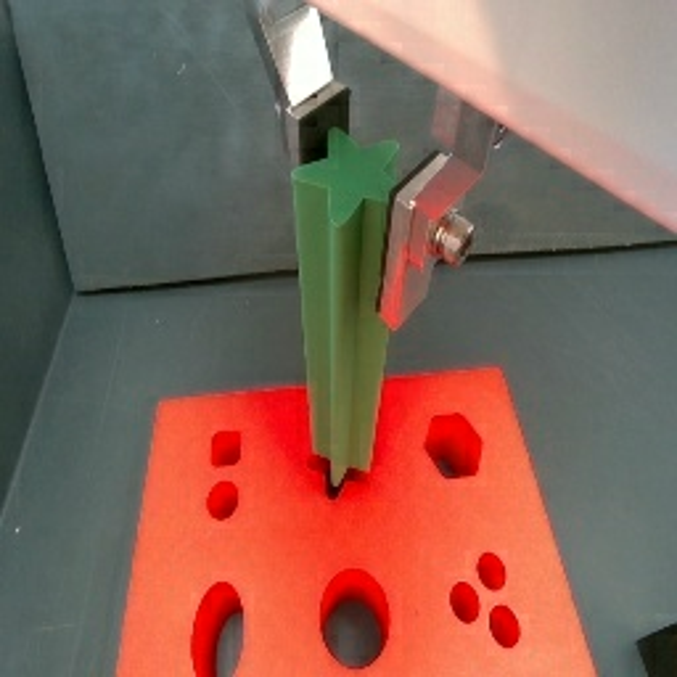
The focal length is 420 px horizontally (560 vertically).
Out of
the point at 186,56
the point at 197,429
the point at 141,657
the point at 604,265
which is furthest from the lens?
the point at 604,265

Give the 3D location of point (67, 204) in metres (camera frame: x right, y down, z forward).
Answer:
(-0.234, -0.091, 0.364)

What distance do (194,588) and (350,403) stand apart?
12.0cm

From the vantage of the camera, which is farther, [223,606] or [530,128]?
[223,606]

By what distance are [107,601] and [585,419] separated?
0.349 meters

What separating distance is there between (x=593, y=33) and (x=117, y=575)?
1.010 ft

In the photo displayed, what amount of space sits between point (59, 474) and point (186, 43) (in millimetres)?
279

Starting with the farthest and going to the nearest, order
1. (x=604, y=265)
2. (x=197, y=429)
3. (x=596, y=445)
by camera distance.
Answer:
(x=604, y=265)
(x=596, y=445)
(x=197, y=429)

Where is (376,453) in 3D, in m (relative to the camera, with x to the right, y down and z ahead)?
(0.028, 0.051, 0.250)

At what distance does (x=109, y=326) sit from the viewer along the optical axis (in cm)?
36.6

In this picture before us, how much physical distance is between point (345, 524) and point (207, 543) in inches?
2.98

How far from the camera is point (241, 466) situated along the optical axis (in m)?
0.247

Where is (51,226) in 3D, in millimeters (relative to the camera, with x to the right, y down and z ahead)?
(-251, -78, 369)

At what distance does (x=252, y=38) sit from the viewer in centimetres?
35.3

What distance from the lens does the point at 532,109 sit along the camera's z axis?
0.240 feet

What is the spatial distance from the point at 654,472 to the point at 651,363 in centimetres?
7.9

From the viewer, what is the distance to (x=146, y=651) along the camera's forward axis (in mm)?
201

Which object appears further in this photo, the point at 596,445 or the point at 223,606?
the point at 596,445

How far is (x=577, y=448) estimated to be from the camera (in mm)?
302

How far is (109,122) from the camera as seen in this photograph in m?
0.356

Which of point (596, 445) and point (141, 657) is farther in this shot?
point (596, 445)

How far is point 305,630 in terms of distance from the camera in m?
0.204

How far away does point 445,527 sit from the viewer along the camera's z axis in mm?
228
